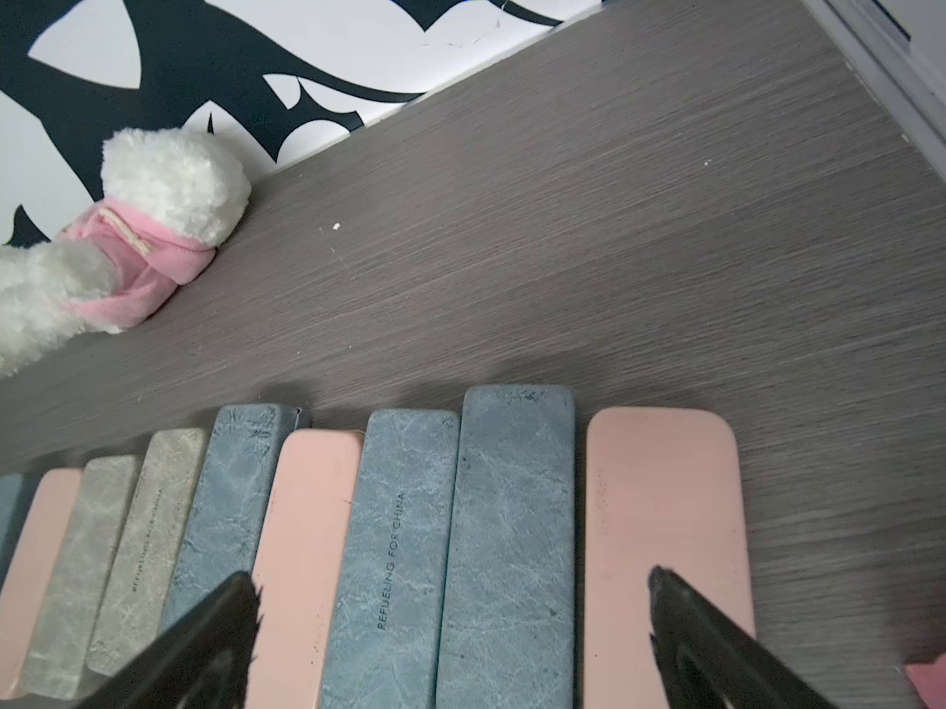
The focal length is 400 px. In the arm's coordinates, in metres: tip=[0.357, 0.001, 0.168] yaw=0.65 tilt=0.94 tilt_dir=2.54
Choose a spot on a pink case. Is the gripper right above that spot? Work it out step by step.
Pink case: at (661, 527)
Where the gripper would land: (562, 569)
Gap right in the picture ≈ 0.046 m
Gap up in the picture ≈ 0.018 m
Picture right, in the arm's axes = (cos(yaw), sin(yaw)) = (cos(0.65), sin(0.65)) = (0.796, 0.605)
Picture up, in the arm's axes = (-sin(yaw), cos(yaw)) = (-0.605, 0.796)
Move = gap right × picture right + gap up × picture up = 0.046 × (0.796, 0.605) + 0.018 × (-0.605, 0.796) = (0.026, 0.042) m
Goal = tip + move = (0.357, 0.001) + (0.026, 0.042) = (0.383, 0.043) m
Length of the move = √(0.026² + 0.042²) = 0.049 m
Lined up (within 0.02 m)? 0.049 ≥ 0.02, so no
